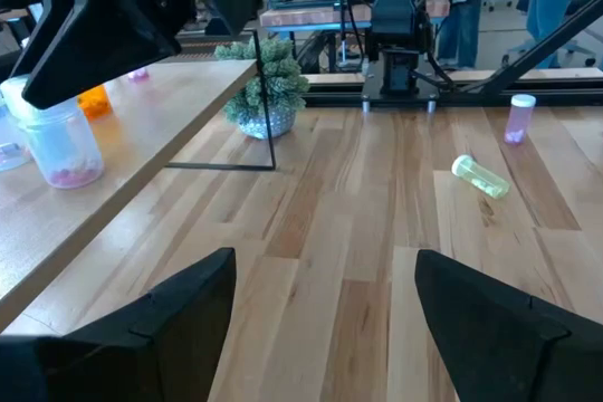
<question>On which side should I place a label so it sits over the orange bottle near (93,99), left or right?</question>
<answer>Left.</answer>
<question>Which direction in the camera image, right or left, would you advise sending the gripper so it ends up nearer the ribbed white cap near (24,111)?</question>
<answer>Left.</answer>
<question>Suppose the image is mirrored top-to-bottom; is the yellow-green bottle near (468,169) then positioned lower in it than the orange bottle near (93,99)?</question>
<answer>No.</answer>
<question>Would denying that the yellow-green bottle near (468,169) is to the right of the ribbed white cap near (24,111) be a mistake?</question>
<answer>Yes.</answer>
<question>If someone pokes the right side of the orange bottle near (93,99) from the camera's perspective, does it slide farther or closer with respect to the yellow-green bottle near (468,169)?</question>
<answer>Farther.</answer>
